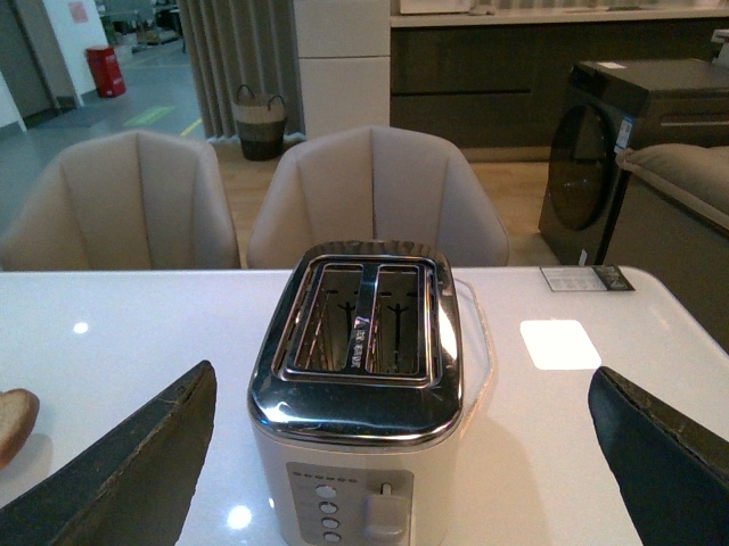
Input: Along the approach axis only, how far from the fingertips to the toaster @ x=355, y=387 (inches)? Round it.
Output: about 6 inches
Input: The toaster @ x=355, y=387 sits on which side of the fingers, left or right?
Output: left
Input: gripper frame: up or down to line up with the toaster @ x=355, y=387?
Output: down
